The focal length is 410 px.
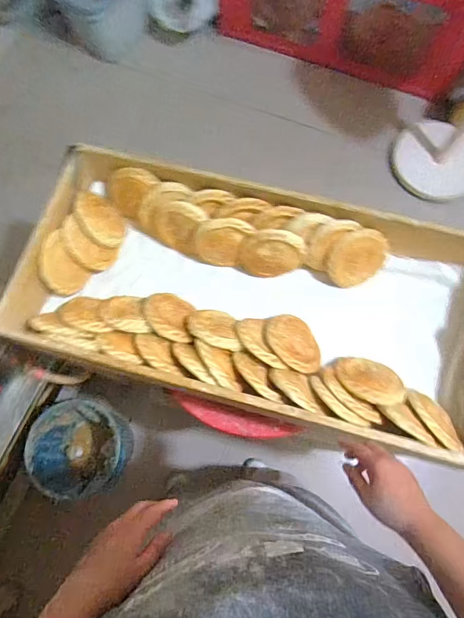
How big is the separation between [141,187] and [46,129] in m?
1.38

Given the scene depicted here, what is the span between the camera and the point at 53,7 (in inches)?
69.06

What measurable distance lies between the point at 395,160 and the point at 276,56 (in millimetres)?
705

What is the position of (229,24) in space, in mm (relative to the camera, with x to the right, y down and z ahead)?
(-11, -1220, 1749)

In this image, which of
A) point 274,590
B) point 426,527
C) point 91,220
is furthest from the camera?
point 91,220

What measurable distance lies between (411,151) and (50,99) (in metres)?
1.61

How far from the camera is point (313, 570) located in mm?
242

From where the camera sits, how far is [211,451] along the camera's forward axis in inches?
53.29

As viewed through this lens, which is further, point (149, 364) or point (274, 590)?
point (149, 364)

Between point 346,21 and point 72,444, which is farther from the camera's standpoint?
point 346,21

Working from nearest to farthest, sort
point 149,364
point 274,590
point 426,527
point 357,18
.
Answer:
point 274,590, point 426,527, point 149,364, point 357,18

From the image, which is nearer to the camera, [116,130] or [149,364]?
[149,364]

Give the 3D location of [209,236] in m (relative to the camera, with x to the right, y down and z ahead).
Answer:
(-0.047, -0.148, 0.840)

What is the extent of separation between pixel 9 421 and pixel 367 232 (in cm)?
92.8

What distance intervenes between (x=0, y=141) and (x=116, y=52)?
66.4cm

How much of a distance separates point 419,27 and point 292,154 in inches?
27.70

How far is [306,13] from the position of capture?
1.66m

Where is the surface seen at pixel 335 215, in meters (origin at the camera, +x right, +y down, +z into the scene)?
(0.207, -0.187, 0.817)

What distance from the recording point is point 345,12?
161.0cm

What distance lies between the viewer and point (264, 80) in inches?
73.94

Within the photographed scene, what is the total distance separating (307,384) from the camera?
2.415ft

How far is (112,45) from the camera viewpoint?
1.86 m

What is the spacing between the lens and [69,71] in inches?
74.43
